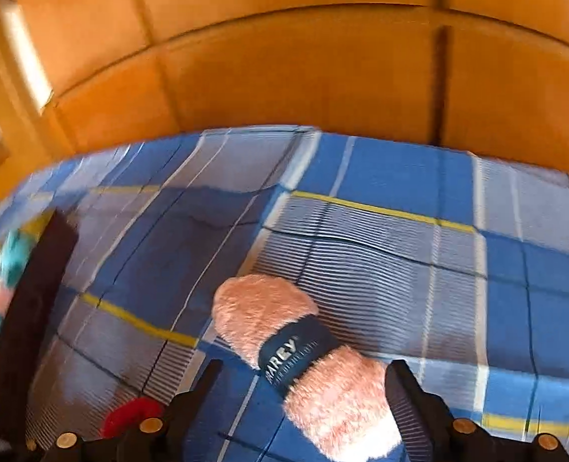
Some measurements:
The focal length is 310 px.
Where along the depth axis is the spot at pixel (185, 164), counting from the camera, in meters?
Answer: 0.374 metres
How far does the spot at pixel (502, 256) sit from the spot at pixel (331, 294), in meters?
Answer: 0.141 metres
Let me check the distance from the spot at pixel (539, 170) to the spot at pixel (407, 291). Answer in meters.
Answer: 0.241 metres
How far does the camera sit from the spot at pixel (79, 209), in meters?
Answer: 0.384 metres
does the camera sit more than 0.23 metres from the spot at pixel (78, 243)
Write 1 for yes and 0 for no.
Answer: 1
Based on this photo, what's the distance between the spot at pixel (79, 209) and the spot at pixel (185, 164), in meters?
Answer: 0.183 metres
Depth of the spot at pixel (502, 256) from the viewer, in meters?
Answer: 0.195 metres
